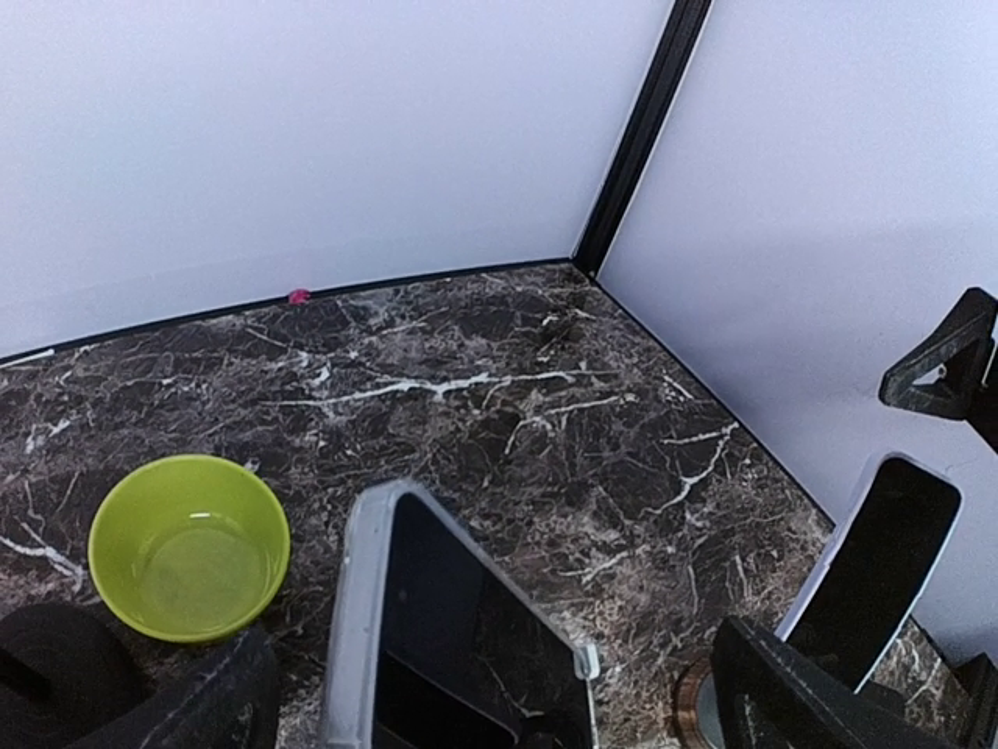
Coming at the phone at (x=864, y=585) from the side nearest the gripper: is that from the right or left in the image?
left
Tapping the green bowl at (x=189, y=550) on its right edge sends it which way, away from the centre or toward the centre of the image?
away from the centre
